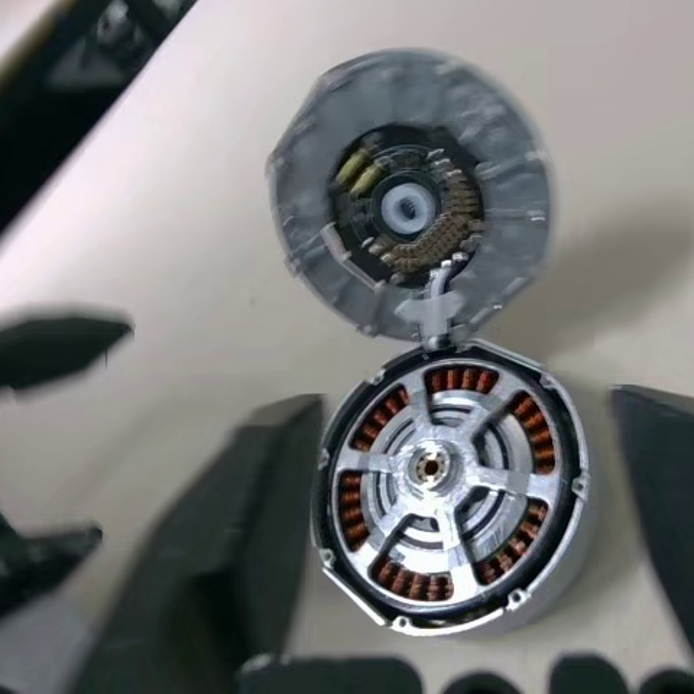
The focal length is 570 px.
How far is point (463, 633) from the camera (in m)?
0.158
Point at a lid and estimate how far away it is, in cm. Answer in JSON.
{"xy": [407, 166], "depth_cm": 17.3}
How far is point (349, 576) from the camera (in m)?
0.176
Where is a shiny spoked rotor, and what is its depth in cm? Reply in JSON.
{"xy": [456, 483], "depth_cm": 17.4}
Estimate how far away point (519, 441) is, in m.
0.174
